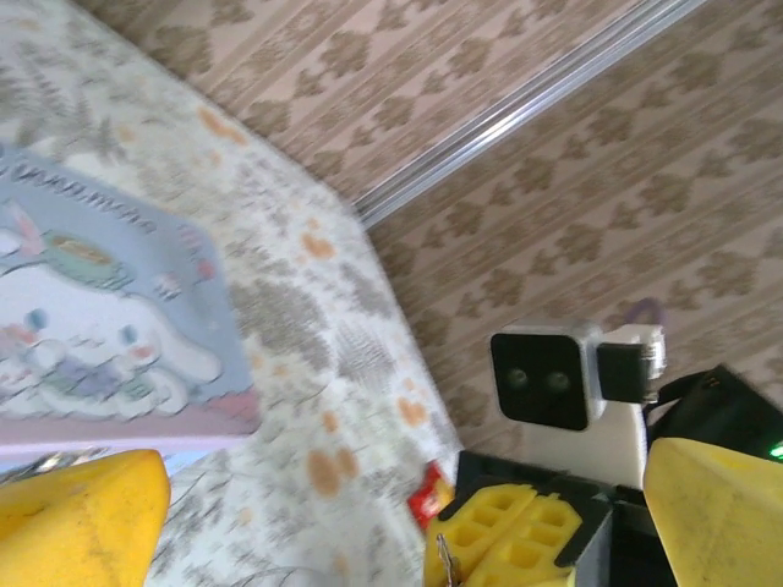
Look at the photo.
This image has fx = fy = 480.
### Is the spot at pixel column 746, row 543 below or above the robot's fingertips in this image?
Below.

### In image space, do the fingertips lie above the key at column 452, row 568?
Yes.

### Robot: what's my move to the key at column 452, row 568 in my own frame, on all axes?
0.6 inches to the right; 2.5 inches down; 0.9 inches forward.

